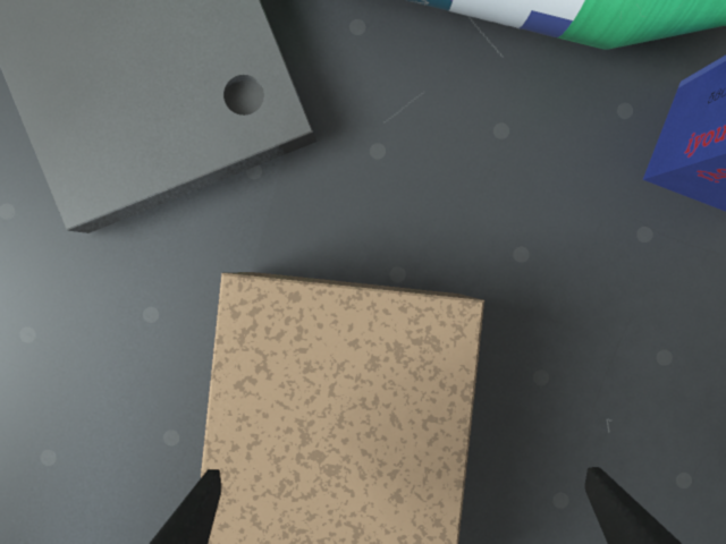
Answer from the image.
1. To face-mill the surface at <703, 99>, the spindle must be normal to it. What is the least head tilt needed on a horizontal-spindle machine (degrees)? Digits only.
0
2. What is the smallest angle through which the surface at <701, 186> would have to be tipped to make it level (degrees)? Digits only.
90
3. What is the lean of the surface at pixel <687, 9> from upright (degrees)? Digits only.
28
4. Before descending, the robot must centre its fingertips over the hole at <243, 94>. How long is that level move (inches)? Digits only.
5.1
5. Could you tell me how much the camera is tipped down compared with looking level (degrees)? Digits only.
90
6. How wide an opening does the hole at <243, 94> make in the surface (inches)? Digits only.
0.6
